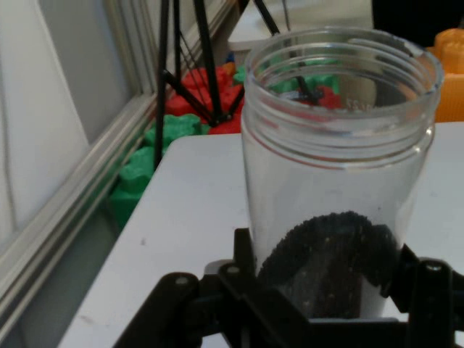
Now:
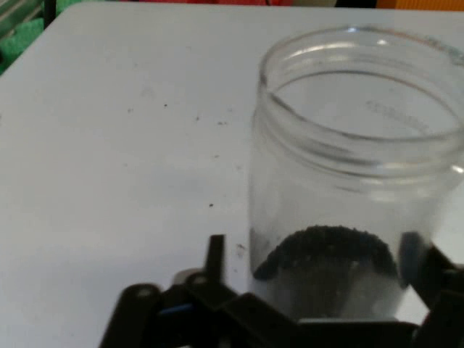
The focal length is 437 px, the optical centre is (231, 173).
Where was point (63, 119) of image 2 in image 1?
[189, 237]
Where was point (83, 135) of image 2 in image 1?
[205, 249]
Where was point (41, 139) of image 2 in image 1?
[177, 255]
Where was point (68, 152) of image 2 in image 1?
[198, 264]
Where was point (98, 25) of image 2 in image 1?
[197, 156]
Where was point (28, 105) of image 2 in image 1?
[162, 228]
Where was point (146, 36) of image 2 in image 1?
[235, 163]
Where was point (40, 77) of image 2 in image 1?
[166, 205]
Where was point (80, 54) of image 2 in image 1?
[190, 183]
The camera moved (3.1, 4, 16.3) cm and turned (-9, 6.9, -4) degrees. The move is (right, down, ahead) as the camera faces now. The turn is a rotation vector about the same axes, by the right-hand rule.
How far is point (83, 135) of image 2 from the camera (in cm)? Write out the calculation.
Same point in image 1: (205, 249)
Lens distortion: small
Corrected for the turn = (205, 249) rotated by (9, -6.9, 4) degrees = (149, 176)
Shift in x = 149 - 83 = 66 px
Pixels from centre = 149 - 231 = -82 px
Depth = (focal length × move right - pixels from centre × move ahead) / shift = (437 × 3.1 - (-82) × 16.3) / 66 = (1354.7 - (-1336.6)) / 66 = 2691.3 / 66 = 40.8 cm
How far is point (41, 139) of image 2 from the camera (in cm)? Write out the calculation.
Same point in image 1: (177, 255)
Lens distortion: small
Corrected for the turn = (177, 255) rotated by (9, -6.9, 4) degrees = (120, 181)
Shift in x = 120 - 41 = 79 px
Pixels from centre = 120 - 231 = -111 px
Depth = (focal length × move right - pixels from centre × move ahead) / shift = (437 × 3.1 - (-111) × 16.3) / 79 = (1354.7 - (-1809.3)) / 79 = 3164 / 79 = 40.1 cm
